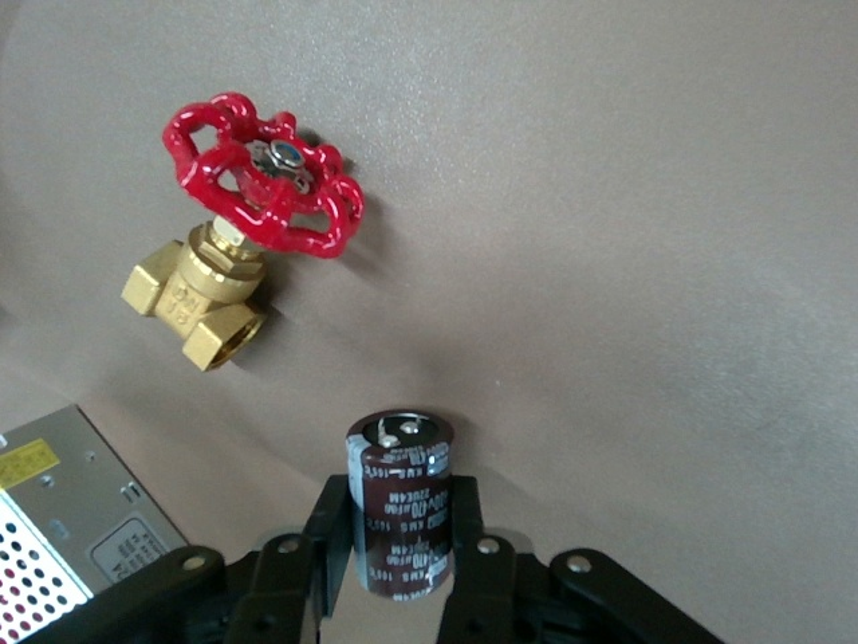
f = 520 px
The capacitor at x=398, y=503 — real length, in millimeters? 54 millimeters
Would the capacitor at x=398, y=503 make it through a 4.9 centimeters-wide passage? yep
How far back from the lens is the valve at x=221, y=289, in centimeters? 14 centimeters
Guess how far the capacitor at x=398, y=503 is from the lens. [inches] 6 inches
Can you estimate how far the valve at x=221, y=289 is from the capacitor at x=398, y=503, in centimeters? 8 centimeters
